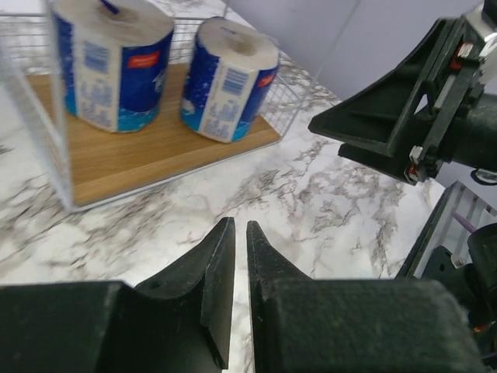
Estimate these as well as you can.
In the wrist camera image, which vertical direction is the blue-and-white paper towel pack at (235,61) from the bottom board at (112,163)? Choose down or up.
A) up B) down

A

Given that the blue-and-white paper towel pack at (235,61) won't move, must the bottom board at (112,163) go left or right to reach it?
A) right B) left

A

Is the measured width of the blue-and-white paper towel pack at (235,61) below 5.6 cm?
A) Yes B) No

B

